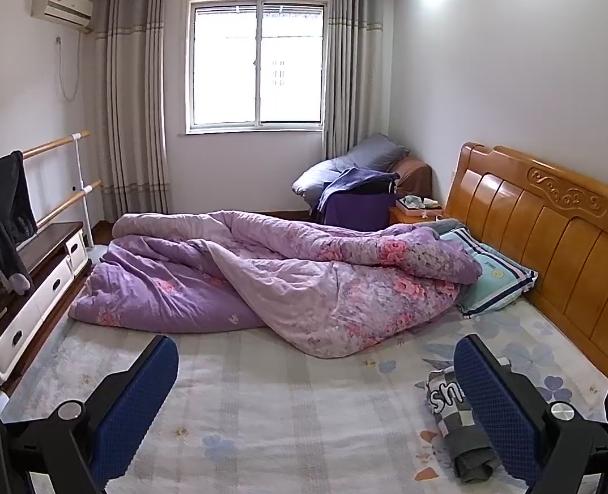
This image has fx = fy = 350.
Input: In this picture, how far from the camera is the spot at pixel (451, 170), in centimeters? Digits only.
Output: 238.0
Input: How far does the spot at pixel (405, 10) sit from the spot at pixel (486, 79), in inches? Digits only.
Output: 67.8
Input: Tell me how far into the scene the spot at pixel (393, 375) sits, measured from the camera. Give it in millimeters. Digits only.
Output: 1022
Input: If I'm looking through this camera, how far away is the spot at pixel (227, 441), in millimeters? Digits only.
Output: 762
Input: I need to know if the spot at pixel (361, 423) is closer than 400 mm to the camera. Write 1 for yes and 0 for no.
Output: 0
